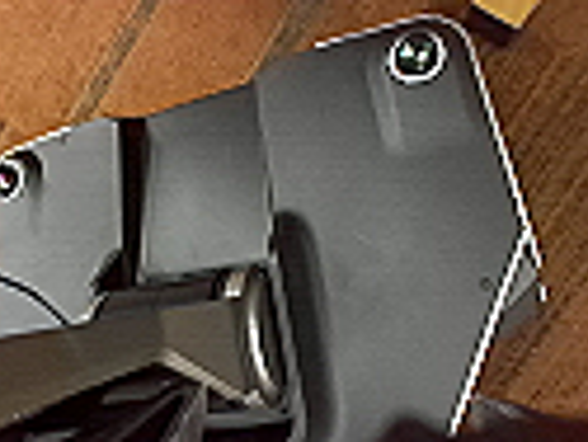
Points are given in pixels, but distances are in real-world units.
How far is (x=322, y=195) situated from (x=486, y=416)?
330 mm

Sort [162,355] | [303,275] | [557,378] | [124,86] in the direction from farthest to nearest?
[124,86]
[557,378]
[303,275]
[162,355]

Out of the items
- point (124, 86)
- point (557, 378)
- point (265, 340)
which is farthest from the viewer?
point (124, 86)

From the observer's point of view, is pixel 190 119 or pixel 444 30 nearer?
pixel 444 30

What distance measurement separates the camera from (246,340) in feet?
1.14

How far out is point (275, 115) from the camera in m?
0.47

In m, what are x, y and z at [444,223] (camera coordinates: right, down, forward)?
(0.142, 0.002, 0.404)

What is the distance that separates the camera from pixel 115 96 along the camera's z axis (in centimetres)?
84.1

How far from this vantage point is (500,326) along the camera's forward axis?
1.254 feet

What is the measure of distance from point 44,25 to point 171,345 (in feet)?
3.14

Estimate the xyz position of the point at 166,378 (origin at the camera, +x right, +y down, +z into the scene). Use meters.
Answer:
(-0.075, 0.093, 0.249)

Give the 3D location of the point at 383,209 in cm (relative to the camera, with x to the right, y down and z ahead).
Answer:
(8.8, -1.2, 42.0)

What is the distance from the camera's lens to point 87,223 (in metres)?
0.52

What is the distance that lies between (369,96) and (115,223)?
0.33m

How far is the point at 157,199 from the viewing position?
531 millimetres

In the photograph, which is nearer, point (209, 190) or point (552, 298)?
point (209, 190)

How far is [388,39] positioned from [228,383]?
0.36 m

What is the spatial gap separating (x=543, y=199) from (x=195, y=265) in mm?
504

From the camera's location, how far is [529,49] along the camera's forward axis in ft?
2.09

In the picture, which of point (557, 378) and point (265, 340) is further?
point (557, 378)

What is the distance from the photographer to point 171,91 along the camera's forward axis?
0.82 meters

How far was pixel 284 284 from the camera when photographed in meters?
0.42

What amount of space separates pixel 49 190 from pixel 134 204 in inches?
4.76
